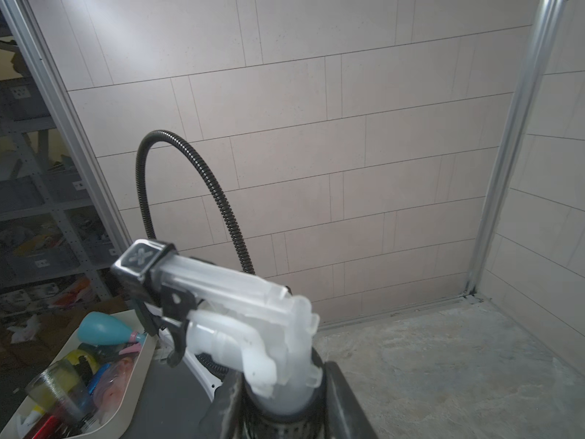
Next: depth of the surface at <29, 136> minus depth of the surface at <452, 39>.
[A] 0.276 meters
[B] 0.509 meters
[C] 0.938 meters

[C] 0.938 meters

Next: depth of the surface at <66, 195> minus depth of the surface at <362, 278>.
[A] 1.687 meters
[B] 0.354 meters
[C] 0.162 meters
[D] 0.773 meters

[D] 0.773 meters

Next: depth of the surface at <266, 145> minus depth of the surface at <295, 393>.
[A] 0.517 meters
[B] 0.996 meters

[A] 0.517 meters

